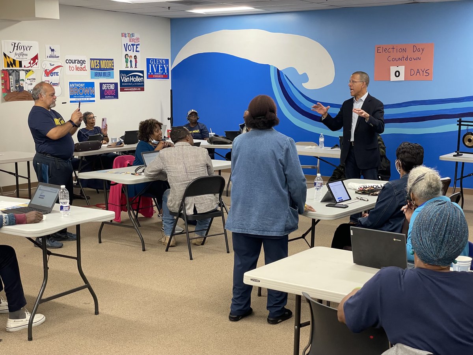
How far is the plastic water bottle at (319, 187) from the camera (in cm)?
464.1
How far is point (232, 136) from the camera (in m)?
8.984
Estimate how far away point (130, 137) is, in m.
8.656
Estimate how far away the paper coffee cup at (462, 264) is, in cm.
236.7
